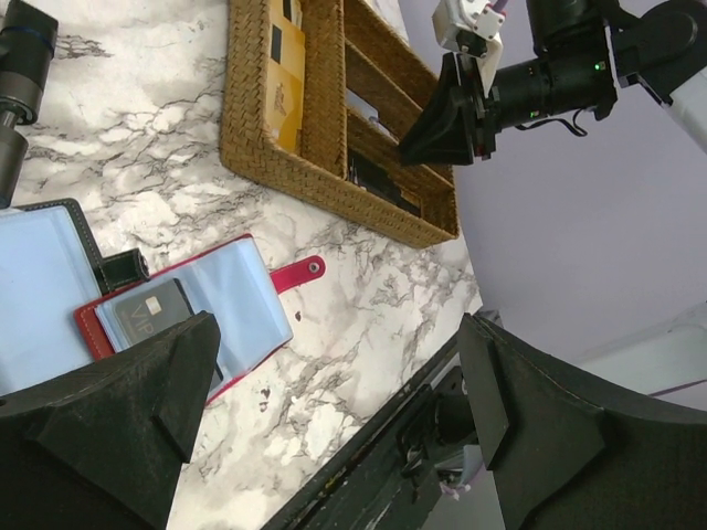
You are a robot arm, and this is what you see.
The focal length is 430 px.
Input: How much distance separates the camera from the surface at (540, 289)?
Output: 76.4 centimetres
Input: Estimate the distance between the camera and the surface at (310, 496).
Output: 38.9 centimetres
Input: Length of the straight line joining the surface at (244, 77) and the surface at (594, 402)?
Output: 36.4 centimetres
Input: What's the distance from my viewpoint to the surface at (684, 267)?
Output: 63.9 centimetres
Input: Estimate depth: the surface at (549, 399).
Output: 8.3 centimetres
